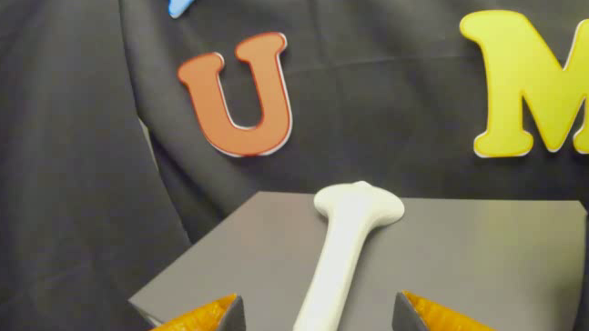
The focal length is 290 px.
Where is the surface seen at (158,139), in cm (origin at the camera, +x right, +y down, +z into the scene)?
(-35.1, -8.1, 69.8)

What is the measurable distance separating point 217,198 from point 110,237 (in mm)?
308

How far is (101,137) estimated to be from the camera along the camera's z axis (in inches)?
23.13

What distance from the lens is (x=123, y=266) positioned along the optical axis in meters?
0.620

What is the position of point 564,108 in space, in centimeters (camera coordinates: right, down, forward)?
(45.8, -12.7, 33.0)

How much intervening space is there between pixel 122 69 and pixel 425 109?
711 millimetres

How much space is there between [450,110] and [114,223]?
78.7 centimetres

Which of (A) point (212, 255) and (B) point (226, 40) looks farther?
(B) point (226, 40)

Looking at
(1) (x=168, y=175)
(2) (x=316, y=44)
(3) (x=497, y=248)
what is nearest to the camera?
(3) (x=497, y=248)

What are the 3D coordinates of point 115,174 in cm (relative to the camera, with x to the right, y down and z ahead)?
(-44.3, 1.6, 62.3)

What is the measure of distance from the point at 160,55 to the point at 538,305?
828mm

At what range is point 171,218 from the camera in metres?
0.762

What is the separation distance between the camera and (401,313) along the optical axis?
12.1 cm

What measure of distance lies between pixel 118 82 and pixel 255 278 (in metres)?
0.659

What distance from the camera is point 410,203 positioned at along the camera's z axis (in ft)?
1.091

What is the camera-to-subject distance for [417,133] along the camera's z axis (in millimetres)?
495

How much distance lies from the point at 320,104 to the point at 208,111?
26.7 centimetres

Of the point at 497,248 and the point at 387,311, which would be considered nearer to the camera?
the point at 387,311

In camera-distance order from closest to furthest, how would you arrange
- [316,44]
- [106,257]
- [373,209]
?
[373,209] < [316,44] < [106,257]

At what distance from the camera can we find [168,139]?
686 millimetres

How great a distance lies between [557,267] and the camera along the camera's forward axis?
160 mm

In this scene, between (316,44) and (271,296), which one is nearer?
(271,296)

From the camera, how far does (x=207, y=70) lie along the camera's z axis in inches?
23.60
